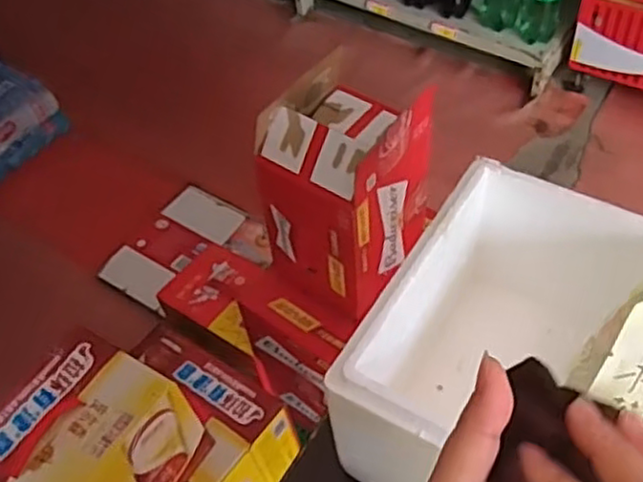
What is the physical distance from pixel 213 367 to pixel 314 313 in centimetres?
17.7

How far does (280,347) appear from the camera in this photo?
116.7 centimetres

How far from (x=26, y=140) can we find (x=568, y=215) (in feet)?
5.419

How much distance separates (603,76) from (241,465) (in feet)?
4.582

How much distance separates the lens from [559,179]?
1.728m

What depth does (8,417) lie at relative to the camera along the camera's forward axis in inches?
33.83

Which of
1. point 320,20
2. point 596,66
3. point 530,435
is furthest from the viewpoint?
point 320,20

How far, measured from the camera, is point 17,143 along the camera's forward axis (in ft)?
6.218

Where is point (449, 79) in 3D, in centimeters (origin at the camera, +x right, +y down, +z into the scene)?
(37.0, -46.5, 200.1)

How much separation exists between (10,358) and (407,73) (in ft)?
4.447

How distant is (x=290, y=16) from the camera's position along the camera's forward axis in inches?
89.47

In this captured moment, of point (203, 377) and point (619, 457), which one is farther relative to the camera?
point (203, 377)

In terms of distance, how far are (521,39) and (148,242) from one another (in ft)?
3.619

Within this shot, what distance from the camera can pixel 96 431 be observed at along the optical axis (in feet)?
2.764

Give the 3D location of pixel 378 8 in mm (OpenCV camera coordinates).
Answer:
(168, -670, 2022)

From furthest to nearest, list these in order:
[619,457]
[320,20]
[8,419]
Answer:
[320,20] > [8,419] > [619,457]

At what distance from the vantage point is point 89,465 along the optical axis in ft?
2.684

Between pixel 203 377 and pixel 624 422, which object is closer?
pixel 624 422

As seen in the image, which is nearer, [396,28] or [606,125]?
[606,125]

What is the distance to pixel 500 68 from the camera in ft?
6.211

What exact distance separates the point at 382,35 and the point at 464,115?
379 millimetres

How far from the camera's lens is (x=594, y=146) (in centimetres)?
176.6

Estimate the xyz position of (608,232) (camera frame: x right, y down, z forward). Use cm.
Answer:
(25.3, -0.8, 59.7)
